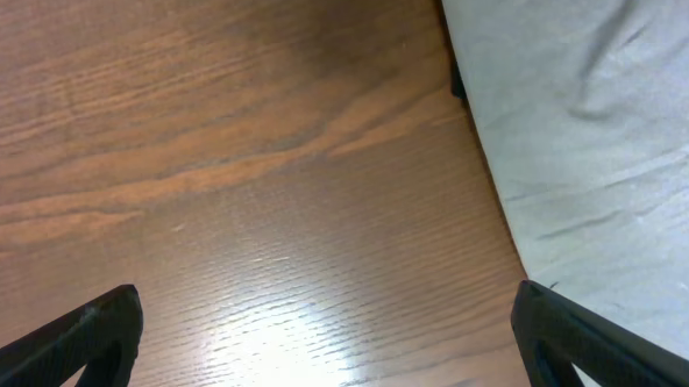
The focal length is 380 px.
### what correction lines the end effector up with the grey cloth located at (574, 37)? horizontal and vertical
right: 15.1cm, then up: 5.3cm

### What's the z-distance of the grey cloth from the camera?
22.8cm

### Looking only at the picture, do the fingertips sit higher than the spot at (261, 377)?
yes

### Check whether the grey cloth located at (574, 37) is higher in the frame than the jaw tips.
yes

